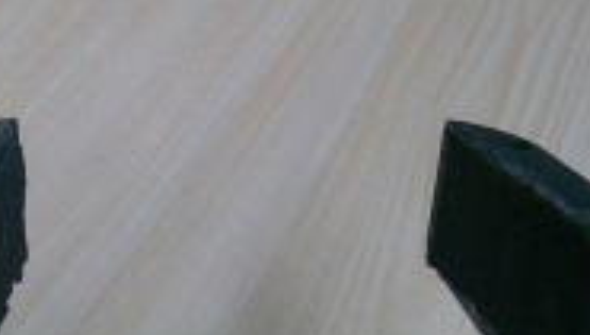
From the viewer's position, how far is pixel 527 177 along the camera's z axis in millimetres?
88

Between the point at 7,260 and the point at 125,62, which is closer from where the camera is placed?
the point at 7,260

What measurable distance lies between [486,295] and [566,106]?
0.505 feet

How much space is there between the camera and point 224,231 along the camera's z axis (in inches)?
7.06

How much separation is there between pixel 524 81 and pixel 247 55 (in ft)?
0.29

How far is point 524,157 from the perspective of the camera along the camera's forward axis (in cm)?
9.4

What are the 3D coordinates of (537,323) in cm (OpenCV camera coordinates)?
(2.7, 1.7, 8.5)

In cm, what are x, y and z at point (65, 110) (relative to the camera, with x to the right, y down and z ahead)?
(-6.6, -1.6, 19.2)

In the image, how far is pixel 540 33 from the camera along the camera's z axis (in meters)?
0.25

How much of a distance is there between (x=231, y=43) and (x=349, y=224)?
0.07 metres

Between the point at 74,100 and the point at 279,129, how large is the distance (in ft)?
0.20

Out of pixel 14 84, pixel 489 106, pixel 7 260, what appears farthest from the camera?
pixel 489 106

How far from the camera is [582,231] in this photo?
7.8cm

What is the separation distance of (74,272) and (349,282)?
68mm

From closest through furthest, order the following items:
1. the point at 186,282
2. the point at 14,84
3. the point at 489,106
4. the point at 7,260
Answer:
the point at 7,260 → the point at 186,282 → the point at 14,84 → the point at 489,106

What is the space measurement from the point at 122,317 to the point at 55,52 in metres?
0.09

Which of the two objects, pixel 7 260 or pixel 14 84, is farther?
pixel 14 84

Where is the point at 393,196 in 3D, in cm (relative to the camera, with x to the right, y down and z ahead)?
(2.6, 0.8, 19.7)

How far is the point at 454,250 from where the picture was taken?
0.10 meters

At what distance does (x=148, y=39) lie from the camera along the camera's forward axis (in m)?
0.21

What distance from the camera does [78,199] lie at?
0.575 feet

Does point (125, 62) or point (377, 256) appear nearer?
point (377, 256)

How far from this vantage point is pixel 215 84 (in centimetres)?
20.9
